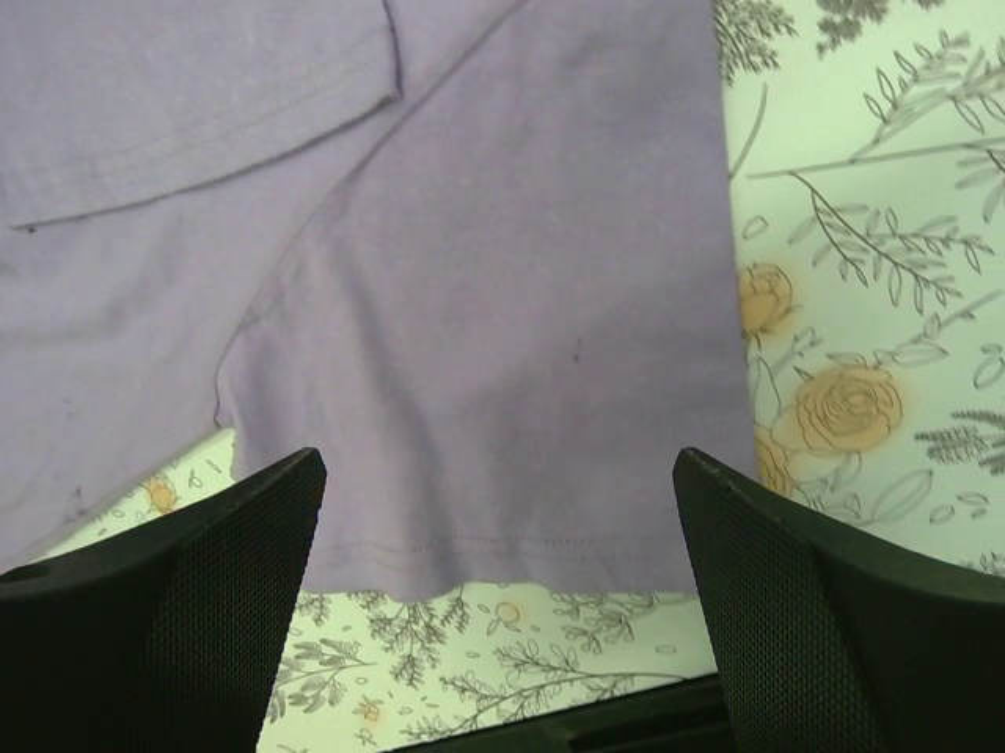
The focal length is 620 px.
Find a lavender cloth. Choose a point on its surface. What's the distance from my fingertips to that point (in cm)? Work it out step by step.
Where the fingertips would meet: at (497, 462), depth: about 14.9 cm
Lavender cloth: at (468, 297), depth: about 19.9 cm
Ahead = object depth - fingertip depth = 19.9 - 14.9 = 5.0 cm
Right of the fingertips: about -1.0 cm
Down from the fingertips: about -4.7 cm
Straight-line distance = sqrt(ahead^2 + right^2 + down^2) = sqrt(5.0^2 + (-1.0)^2 + (-4.7)^2) = 6.9 cm
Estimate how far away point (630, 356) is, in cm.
18.8
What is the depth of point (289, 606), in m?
0.126
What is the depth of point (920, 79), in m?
0.145
